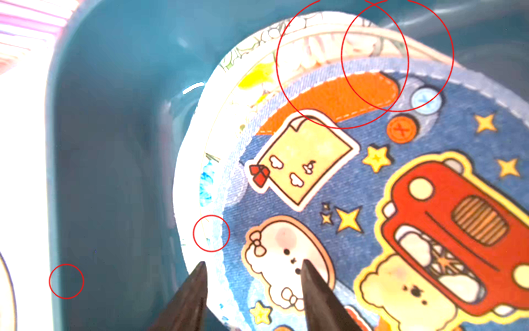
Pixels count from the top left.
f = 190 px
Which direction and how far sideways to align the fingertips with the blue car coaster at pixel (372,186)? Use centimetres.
right by 5.9 cm
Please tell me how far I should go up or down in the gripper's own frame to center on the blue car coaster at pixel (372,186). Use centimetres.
up by 3.6 cm
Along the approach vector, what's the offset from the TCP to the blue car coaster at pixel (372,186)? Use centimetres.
approximately 1.8 cm
